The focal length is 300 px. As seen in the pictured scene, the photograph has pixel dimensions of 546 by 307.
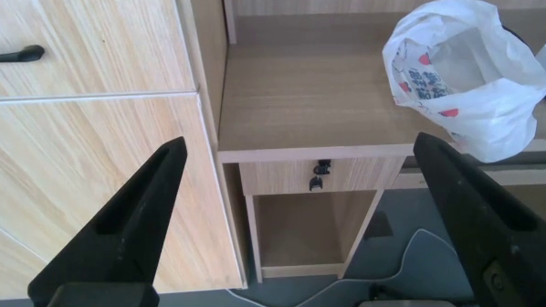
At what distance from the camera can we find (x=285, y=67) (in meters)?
0.643

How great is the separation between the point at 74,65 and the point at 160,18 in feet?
0.428

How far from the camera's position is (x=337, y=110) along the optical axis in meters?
0.555

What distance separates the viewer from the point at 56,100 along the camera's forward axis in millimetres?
411

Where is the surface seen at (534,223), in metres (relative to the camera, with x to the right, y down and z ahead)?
(0.072, 0.019, 0.084)

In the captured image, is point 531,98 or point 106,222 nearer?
point 106,222

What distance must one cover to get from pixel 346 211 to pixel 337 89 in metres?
0.444

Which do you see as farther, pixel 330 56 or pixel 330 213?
pixel 330 213

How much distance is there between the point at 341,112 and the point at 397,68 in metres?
0.158

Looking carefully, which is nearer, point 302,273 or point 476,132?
point 476,132

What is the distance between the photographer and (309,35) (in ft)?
2.385

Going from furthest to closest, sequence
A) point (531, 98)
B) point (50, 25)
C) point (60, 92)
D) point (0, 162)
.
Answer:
point (0, 162)
point (531, 98)
point (60, 92)
point (50, 25)

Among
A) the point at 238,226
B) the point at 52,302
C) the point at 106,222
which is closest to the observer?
the point at 52,302

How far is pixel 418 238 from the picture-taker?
115.8cm

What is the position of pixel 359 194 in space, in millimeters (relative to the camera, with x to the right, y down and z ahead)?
(222, 106, 776)

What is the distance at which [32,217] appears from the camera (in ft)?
2.035

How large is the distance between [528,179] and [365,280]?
0.634m

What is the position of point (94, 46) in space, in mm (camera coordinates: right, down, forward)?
(-208, -125, 357)

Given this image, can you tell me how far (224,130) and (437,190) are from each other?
43.8 cm

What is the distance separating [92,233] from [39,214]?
0.689m

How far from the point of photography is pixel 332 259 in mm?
986

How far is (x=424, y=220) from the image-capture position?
1198 millimetres

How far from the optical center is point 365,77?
0.617 metres
